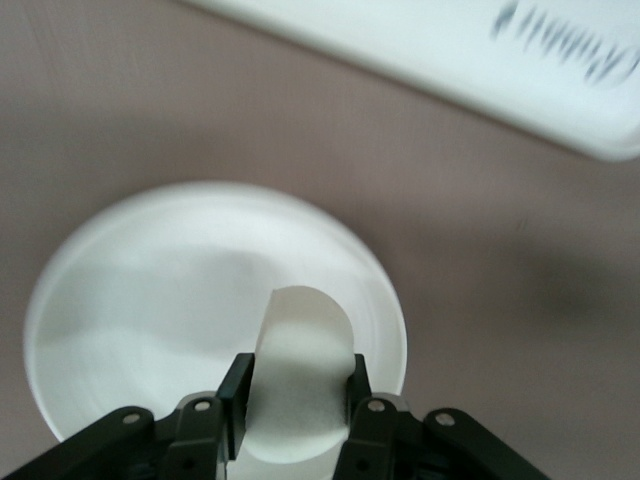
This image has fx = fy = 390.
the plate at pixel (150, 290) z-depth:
0.207 meters
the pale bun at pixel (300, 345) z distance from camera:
0.134 meters
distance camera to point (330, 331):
0.138 meters
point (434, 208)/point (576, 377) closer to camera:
point (434, 208)
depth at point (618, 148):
0.213 meters
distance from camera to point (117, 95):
0.185 meters
